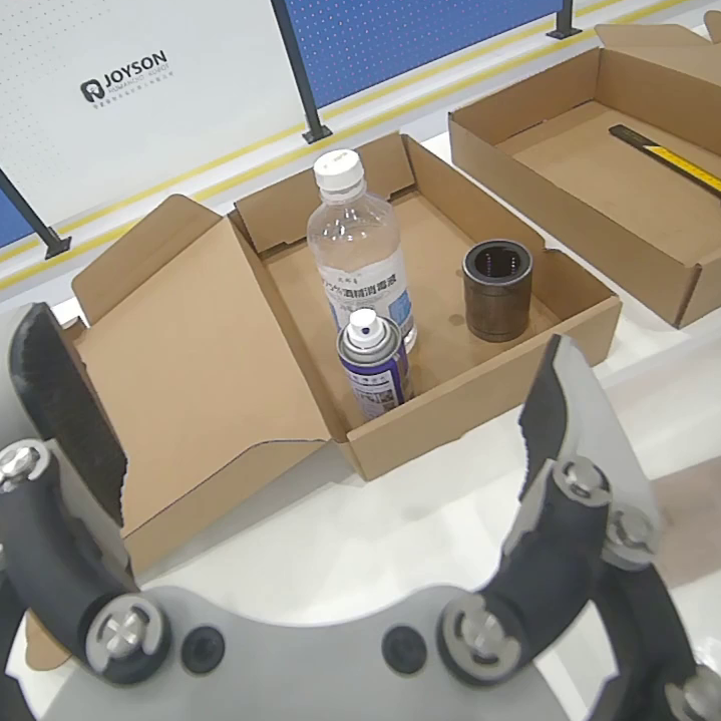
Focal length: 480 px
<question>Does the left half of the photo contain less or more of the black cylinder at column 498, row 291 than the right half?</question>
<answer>less</answer>
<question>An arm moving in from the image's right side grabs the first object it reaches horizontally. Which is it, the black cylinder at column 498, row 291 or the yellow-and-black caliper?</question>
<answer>the yellow-and-black caliper</answer>
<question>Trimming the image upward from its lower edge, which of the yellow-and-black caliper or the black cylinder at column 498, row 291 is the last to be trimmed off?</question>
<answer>the yellow-and-black caliper</answer>
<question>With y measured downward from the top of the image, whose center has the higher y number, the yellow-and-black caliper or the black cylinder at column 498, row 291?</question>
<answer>the black cylinder</answer>
